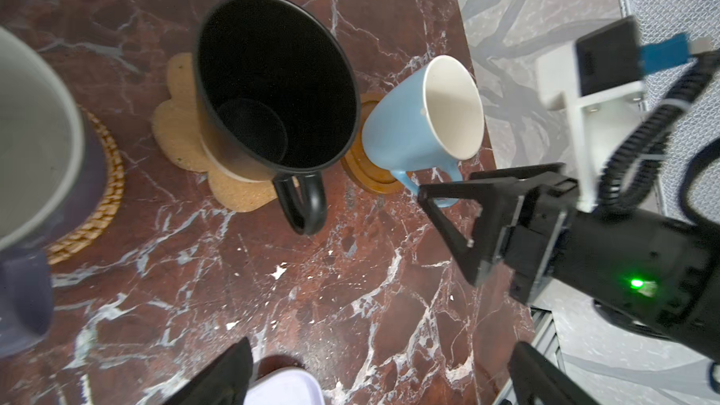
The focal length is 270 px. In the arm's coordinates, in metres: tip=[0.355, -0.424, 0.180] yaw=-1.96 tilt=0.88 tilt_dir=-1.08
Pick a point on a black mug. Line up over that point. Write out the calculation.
Black mug: pixel (276, 87)
Where the gripper would land: (255, 300)
Offset right in the picture ≈ -0.008 m, ignoring height (the point only appears right of the landing spot because of the viewpoint)
Offset up in the picture ≈ 0.154 m
Picture right, in the arm's axes = (cos(yaw), sin(yaw)) = (cos(-1.96), sin(-1.96)) = (-0.379, -0.925)
Picture up, in the arm's axes = (-sin(yaw), cos(yaw)) = (0.925, -0.379)
Move = offset right * picture right + offset up * picture up = -0.008 * (-0.379, -0.925) + 0.154 * (0.925, -0.379) = (0.145, -0.051) m
New position = tip + move = (0.355, -0.424) + (0.145, -0.051) = (0.500, -0.475) m
Distance to move = sqrt(0.145^2 + (-0.051)^2) = 0.154 m
Lined up already (within 0.02 m)? 0.154 >= 0.02, so no
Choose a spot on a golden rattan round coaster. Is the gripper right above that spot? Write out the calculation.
Golden rattan round coaster: pixel (78, 239)
Where the gripper would land: (255, 300)
Offset right in the picture ≈ -0.105 m
Offset up in the picture ≈ 0.043 m
Picture right, in the arm's axes = (cos(yaw), sin(yaw)) = (cos(-1.96), sin(-1.96)) = (-0.379, -0.925)
Picture up, in the arm's axes = (-sin(yaw), cos(yaw)) = (0.925, -0.379)
Move = offset right * picture right + offset up * picture up = -0.105 * (-0.379, -0.925) + 0.043 * (0.925, -0.379) = (0.080, 0.081) m
New position = tip + move = (0.355, -0.424) + (0.080, 0.081) = (0.435, -0.343) m
Distance to move = sqrt(0.080^2 + 0.081^2) = 0.114 m
Lined up (within 0.02 m)? 0.114 >= 0.02, so no
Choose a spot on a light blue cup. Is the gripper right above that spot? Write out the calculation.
Light blue cup: pixel (425, 125)
Where the gripper would land: (255, 300)
Offset right in the picture ≈ 0.086 m
Offset up in the picture ≈ 0.126 m
Picture right, in the arm's axes = (cos(yaw), sin(yaw)) = (cos(-1.96), sin(-1.96)) = (-0.379, -0.925)
Picture up, in the arm's axes = (-sin(yaw), cos(yaw)) = (0.925, -0.379)
Move = offset right * picture right + offset up * picture up = 0.086 * (-0.379, -0.925) + 0.126 * (0.925, -0.379) = (0.084, -0.127) m
New position = tip + move = (0.355, -0.424) + (0.084, -0.127) = (0.439, -0.551) m
Distance to move = sqrt(0.084^2 + (-0.127)^2) = 0.152 m
Lined up (within 0.02 m)? 0.152 >= 0.02, so no
